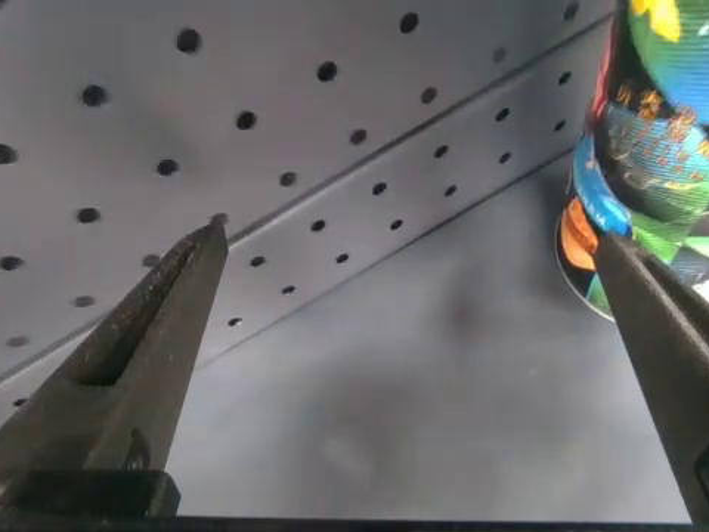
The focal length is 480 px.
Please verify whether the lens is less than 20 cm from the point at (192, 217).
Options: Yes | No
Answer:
Yes
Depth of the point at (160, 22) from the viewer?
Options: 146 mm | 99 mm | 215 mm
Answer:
99 mm
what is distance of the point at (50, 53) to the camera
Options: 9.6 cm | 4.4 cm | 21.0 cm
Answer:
9.6 cm
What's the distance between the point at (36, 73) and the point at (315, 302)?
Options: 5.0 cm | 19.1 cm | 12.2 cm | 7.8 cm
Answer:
12.2 cm
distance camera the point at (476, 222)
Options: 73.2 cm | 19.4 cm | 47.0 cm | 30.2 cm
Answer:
19.4 cm
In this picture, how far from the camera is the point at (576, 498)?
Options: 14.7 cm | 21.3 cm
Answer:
14.7 cm
